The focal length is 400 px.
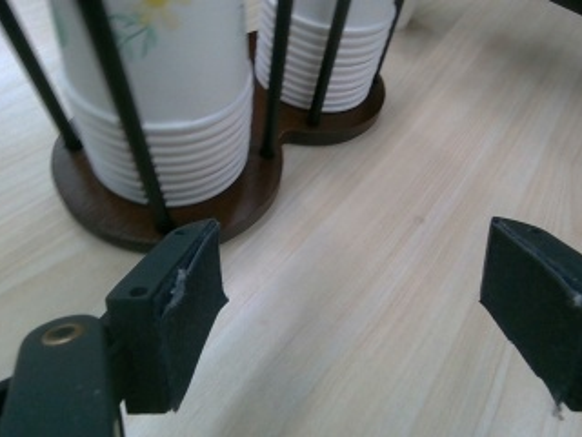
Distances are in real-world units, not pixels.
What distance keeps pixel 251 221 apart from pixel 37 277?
0.294 feet

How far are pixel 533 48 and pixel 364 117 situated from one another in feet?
0.787

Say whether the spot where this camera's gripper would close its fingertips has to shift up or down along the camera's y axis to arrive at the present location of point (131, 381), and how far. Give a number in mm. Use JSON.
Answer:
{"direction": "down", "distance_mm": 21}

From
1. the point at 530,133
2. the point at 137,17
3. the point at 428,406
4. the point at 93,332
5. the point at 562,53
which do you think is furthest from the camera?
the point at 562,53

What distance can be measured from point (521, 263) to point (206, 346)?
0.118 meters

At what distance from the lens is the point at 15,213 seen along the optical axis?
178mm

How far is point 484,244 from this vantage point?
20.7 cm

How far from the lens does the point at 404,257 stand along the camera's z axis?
0.194 metres

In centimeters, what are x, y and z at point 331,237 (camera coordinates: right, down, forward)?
(2.1, 0.9, 19.5)

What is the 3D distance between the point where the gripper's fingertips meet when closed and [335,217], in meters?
0.090

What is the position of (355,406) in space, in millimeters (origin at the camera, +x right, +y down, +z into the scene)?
(25, 73, 150)

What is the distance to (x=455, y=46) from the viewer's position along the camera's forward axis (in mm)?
332

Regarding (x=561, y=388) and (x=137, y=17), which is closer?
(x=561, y=388)

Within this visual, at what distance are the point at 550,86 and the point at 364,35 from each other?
0.220 metres

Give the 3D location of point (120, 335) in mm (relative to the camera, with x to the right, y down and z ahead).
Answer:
(-29, 20, 68)

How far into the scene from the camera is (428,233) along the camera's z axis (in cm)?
20.6

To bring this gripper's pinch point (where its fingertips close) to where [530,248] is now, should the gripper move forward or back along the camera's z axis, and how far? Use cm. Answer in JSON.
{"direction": "back", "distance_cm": 3.3}

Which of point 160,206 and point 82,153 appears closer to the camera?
point 160,206

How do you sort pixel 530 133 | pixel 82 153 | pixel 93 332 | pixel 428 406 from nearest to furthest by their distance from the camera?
pixel 93 332
pixel 428 406
pixel 82 153
pixel 530 133

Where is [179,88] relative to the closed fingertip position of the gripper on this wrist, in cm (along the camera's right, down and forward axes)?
(-5.4, -5.1, 2.2)

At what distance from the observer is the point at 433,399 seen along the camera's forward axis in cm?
15.6

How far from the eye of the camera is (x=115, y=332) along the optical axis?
68mm

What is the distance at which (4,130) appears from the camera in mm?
205

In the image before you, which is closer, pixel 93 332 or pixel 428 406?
pixel 93 332

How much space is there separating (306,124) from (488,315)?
13.7 cm

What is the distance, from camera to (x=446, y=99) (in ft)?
0.926
